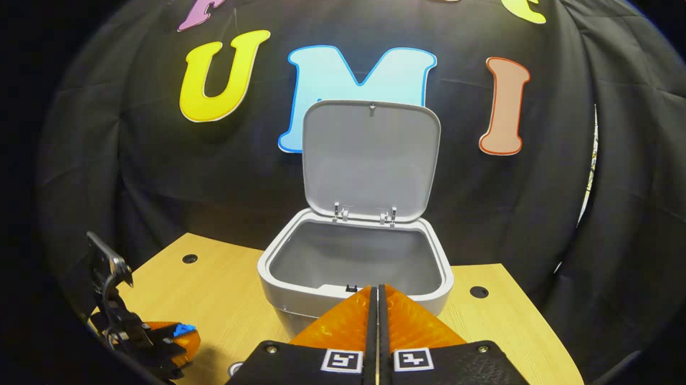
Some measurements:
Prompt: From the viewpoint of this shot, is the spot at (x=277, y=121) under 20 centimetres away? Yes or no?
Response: No.

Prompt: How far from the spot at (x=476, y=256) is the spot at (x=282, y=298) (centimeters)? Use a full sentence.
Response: Going straight from the spot at (x=282, y=298) to the spot at (x=476, y=256) covers 60.1 centimetres.

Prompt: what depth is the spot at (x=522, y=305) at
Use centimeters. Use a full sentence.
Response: The distance from the camera to the spot at (x=522, y=305) is 37.0 centimetres.

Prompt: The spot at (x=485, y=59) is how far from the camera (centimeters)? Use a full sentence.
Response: Relative to the camera, the spot at (x=485, y=59) sits at a depth of 38.8 centimetres.

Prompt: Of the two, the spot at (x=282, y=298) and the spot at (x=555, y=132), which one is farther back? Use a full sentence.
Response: Looking at the spot at (x=282, y=298) and the spot at (x=555, y=132), the one further back is the spot at (x=555, y=132).

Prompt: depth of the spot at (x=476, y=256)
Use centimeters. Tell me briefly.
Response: The depth at the spot at (x=476, y=256) is 57.4 centimetres.

